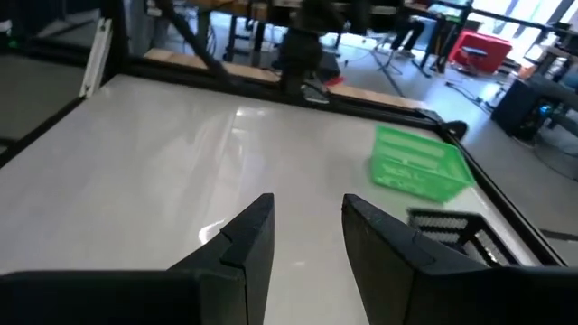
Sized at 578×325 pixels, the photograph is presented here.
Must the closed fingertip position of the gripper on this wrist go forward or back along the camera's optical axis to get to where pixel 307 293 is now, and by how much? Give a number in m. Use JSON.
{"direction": "forward", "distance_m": 0.193}

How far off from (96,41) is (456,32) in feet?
14.99

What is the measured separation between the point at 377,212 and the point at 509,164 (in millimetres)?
3020

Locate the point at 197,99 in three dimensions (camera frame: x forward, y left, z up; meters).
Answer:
(0.584, 0.179, 0.120)

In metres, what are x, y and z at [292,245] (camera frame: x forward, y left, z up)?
(0.348, -0.006, -0.101)

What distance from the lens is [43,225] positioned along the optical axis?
30.1 centimetres

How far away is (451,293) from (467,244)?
404 mm

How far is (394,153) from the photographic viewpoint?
0.54 meters

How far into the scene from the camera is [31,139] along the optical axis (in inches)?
15.60

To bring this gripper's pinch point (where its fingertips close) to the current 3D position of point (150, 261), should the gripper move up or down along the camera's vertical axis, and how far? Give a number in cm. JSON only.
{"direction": "down", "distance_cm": 8.4}

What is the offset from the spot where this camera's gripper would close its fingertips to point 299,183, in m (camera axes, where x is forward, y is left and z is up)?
(0.332, -0.007, -0.017)

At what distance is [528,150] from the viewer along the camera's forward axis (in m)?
2.79

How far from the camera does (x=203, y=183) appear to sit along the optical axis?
1.309 feet

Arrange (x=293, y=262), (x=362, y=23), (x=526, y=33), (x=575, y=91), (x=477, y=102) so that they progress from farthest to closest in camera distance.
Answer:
(x=526, y=33)
(x=477, y=102)
(x=575, y=91)
(x=362, y=23)
(x=293, y=262)

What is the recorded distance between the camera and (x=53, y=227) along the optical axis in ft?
0.99

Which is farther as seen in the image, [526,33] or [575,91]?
[526,33]

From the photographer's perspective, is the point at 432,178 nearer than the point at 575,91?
Yes

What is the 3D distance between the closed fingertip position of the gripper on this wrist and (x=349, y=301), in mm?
241

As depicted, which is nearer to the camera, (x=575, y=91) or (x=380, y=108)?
(x=380, y=108)

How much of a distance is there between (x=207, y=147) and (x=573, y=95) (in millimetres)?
3591

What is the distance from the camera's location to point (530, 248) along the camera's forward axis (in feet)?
1.41

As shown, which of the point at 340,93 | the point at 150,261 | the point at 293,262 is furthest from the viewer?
the point at 340,93

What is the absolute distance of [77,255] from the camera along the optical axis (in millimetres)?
282

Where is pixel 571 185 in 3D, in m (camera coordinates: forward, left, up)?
(2.367, -2.315, -0.211)

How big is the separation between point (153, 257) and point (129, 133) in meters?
0.23

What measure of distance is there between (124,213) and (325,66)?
1.94m

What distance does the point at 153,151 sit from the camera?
16.96 inches
